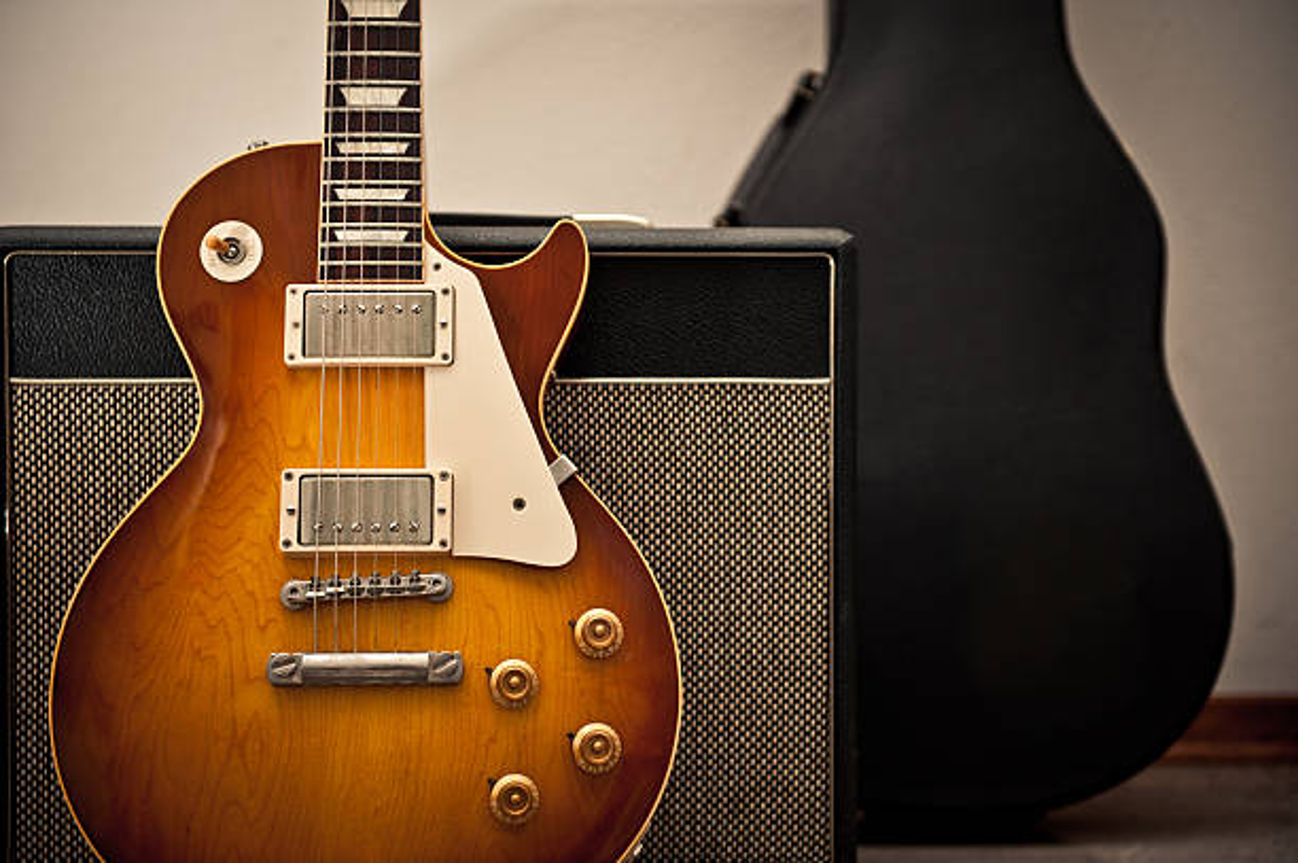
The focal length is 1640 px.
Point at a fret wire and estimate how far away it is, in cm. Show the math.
Position in the image: (372, 242)
Endpoints: (321, 244), (423, 244)
Size in pixels = 423 - 321 = 102 px
Actual size ≈ 5.5 cm
Depth = focal length · actual size / size in pixels = 1640 · 5.5 / 102 = 88.4 cm
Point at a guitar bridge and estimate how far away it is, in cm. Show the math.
Position in the image: (365, 588)
Endpoints: (281, 594), (452, 584)
Size in pixels = √((452 - 281)² + (594 - 584)²) = 171 px
Actual size ≈ 9.1 cm
Depth = focal length · actual size / size in pixels = 1640 · 9.1 / 171 = 87.3 cm
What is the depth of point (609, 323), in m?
0.948
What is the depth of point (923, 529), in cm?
110.1
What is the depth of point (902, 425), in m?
1.112
